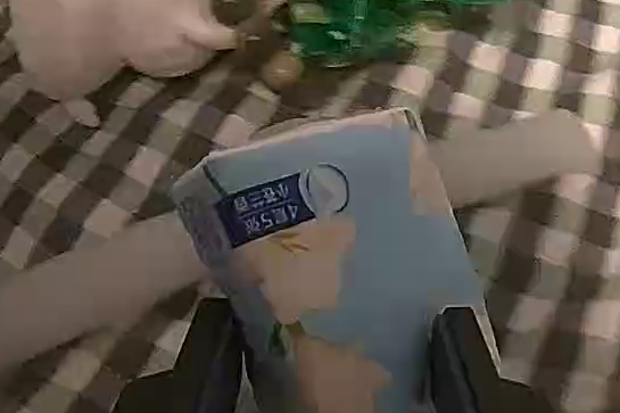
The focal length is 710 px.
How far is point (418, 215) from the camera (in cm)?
12.1
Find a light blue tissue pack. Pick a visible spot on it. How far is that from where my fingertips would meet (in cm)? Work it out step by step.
Where the fingertips would meet: pixel (341, 336), depth ≈ 12.9 cm
Light blue tissue pack: pixel (327, 232), depth ≈ 11.4 cm
Ahead = object depth − fingertip depth = 11.4 − 12.9 = -1.5 cm
Right of the fingertips ≈ -0.2 cm
Down from the fingertips ≈ -2.2 cm
Total distance = √(ahead² + right² + down²) = √((-1.5)² + (-0.2)² + (-2.2)²) = 2.7 cm
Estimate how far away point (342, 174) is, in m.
0.117
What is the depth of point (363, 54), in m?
0.201
